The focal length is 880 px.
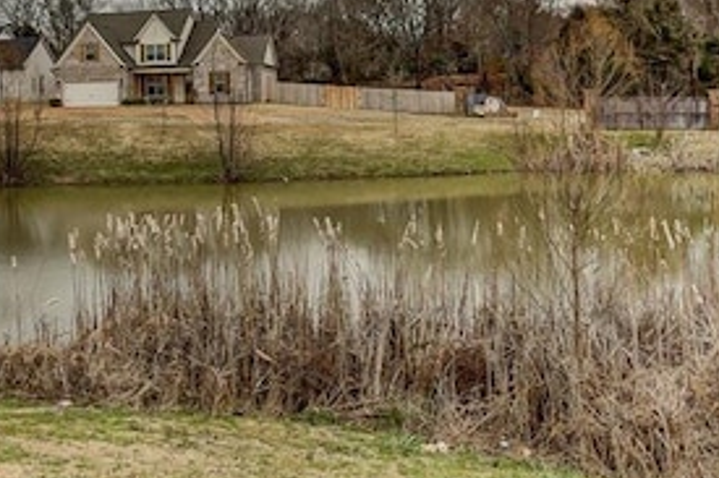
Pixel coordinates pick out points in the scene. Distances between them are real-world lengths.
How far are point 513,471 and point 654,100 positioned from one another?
40718 millimetres

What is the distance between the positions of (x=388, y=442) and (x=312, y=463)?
49.5 inches

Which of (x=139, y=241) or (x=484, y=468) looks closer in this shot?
(x=484, y=468)

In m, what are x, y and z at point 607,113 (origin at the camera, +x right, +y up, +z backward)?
(11.70, 6.27, -45.64)

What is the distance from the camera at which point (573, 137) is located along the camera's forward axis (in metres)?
12.0

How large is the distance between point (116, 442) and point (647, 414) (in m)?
4.69

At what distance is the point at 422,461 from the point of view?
26.5ft

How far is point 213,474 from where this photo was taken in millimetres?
7078

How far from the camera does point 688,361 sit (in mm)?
9448

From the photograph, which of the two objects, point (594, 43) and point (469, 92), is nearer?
point (594, 43)

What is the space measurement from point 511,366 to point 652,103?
127 ft

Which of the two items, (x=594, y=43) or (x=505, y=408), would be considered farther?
(x=594, y=43)

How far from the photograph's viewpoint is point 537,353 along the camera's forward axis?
978cm

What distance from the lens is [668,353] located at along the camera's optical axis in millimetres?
10327

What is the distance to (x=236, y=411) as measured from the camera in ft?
31.7

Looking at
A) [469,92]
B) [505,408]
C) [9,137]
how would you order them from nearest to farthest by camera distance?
[505,408] < [9,137] < [469,92]

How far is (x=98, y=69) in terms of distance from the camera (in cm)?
5481

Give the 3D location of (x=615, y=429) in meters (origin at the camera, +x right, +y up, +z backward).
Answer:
(2.15, -1.62, -8.70)

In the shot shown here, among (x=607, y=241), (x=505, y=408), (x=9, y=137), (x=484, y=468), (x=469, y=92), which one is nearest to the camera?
(x=484, y=468)

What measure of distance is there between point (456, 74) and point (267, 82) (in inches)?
697

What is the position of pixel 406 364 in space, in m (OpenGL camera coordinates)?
(0.45, -1.33, -10.24)

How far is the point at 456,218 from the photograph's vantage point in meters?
24.9

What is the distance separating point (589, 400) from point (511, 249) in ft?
27.4
